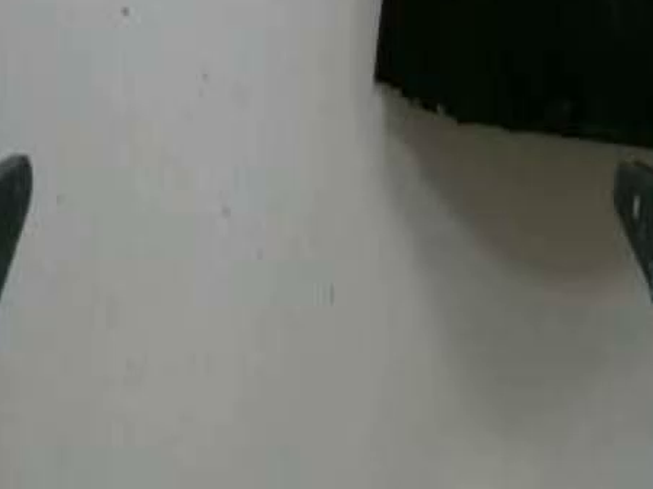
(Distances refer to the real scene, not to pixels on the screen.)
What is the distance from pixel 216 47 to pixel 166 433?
209mm

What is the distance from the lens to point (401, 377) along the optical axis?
0.514 metres

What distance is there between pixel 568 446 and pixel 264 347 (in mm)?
233

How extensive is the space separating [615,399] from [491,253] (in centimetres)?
13.3

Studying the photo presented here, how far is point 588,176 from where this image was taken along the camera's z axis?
491 millimetres

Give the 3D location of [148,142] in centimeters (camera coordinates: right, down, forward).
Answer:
(-11.3, -4.9, 44.3)

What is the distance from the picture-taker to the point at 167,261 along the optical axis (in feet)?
1.532

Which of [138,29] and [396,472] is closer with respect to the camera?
[138,29]

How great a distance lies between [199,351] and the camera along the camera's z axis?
488 millimetres

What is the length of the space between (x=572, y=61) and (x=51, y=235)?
0.329 m

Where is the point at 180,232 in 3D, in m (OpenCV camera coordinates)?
(-0.096, -0.006, 0.462)

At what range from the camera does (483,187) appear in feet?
1.585

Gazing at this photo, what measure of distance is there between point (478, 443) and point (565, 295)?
102 mm

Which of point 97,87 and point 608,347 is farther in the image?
point 608,347

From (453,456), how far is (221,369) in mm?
178

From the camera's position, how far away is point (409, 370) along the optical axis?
1.683 ft

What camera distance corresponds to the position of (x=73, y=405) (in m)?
0.487

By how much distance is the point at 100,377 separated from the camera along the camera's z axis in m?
0.483

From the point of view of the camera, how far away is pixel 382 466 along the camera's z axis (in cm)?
53.2

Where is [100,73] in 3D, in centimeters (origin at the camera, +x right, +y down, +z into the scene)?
(-14.0, -8.0, 42.7)
